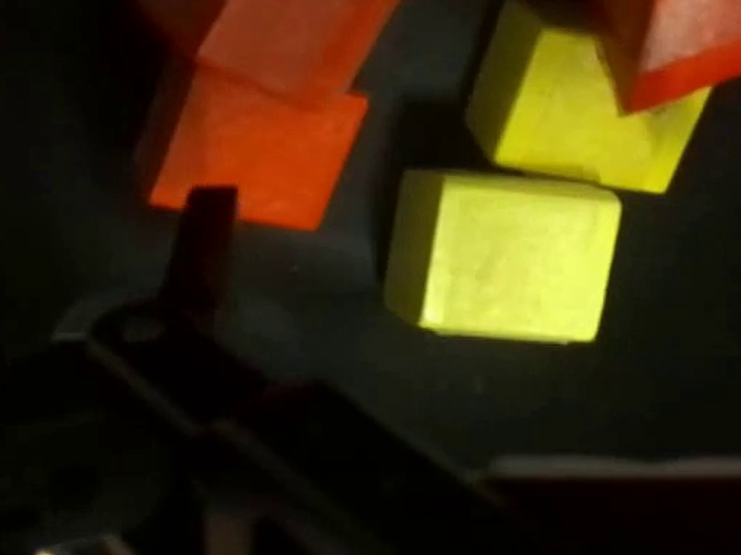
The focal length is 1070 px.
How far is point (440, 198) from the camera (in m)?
0.185
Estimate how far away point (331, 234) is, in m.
0.208
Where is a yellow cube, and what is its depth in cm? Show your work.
Location: (501, 241)
Edges: (391, 245), (609, 269)
Apparent size = √((609 − 391)² + (269 − 245)²) = 219 px
True size ≈ 4.0 cm
Depth = focal length × true size / apparent size = 1070 × 4.0 / 219 = 19.5 cm
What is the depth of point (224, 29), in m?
0.150
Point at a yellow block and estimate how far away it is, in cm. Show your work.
Location: (554, 130)
Edges: (482, 65), (688, 142)
Apparent size = √((688 − 482)² + (142 − 65)²) = 220 px
True size ≈ 3.9 cm
Depth = focal length × true size / apparent size = 1070 × 3.9 / 220 = 19.0 cm
